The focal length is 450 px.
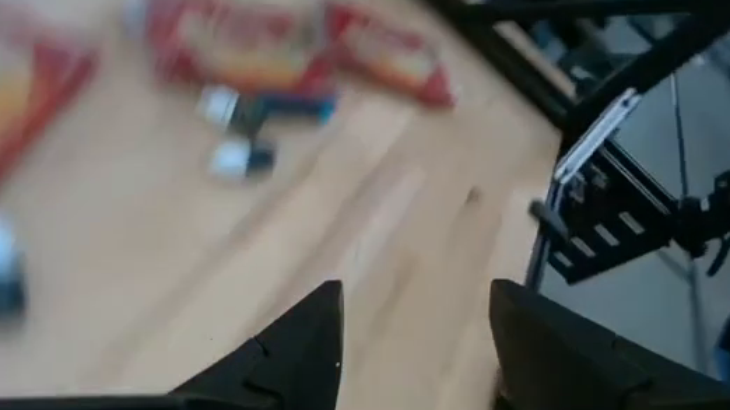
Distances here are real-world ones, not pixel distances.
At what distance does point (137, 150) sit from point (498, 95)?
1.475 feet

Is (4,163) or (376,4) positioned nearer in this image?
(4,163)

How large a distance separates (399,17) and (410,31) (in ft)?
0.10

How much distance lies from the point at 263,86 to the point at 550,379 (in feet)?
1.08

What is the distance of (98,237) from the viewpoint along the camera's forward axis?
24.8cm

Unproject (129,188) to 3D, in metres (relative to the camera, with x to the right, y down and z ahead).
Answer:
(-0.140, -0.010, 0.270)

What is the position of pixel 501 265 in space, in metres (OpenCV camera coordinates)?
(0.128, 0.056, 0.421)

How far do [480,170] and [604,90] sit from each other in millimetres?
247

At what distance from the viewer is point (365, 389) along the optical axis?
28.7 centimetres

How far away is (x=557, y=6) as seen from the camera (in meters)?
0.56

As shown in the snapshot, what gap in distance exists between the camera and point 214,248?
0.919ft

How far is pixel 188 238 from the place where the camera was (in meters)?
0.28

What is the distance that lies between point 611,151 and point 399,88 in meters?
0.36

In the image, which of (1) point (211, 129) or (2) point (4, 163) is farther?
(1) point (211, 129)

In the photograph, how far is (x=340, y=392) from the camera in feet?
0.91

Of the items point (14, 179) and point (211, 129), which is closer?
point (14, 179)

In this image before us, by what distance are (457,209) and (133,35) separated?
0.30m

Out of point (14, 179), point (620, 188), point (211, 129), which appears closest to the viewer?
point (14, 179)

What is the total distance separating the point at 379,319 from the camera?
31.9cm

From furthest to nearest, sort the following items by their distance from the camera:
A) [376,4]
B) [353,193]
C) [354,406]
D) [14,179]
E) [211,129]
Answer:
[376,4], [353,193], [211,129], [354,406], [14,179]

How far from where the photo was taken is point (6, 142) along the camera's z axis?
0.24m

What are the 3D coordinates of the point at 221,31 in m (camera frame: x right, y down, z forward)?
(-0.113, -0.137, 0.363)

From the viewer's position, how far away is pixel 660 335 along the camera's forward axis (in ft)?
6.30
